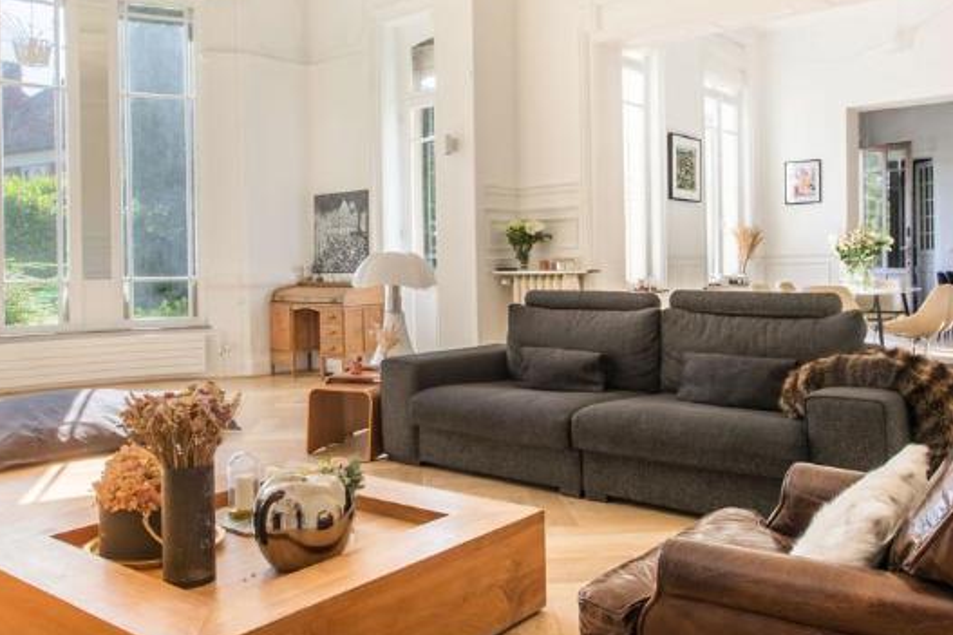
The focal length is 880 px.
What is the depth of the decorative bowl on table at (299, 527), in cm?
221.3
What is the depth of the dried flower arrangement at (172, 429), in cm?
215.8
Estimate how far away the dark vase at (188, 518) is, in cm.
216.4
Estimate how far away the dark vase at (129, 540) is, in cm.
234.2
